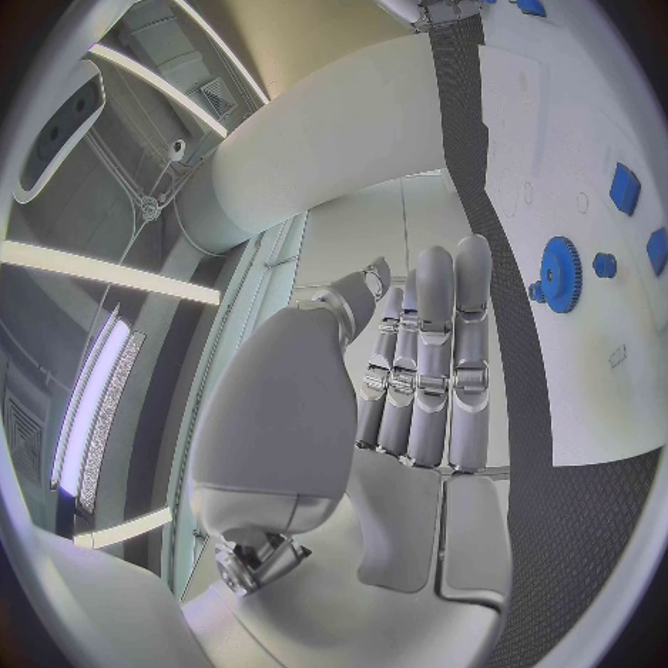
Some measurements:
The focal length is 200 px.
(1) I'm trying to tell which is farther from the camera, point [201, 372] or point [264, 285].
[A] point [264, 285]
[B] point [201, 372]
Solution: [A] point [264, 285]
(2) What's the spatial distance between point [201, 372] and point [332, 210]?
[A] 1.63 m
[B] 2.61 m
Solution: [A] 1.63 m
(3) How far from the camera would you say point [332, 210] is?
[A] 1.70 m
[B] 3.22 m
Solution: [A] 1.70 m
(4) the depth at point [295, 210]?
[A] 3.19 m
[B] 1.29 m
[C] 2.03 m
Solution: [B] 1.29 m
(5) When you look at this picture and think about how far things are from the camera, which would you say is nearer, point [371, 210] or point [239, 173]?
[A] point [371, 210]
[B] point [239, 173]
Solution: [B] point [239, 173]
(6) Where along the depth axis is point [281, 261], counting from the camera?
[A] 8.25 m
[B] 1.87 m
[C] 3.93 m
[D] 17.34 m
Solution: [B] 1.87 m
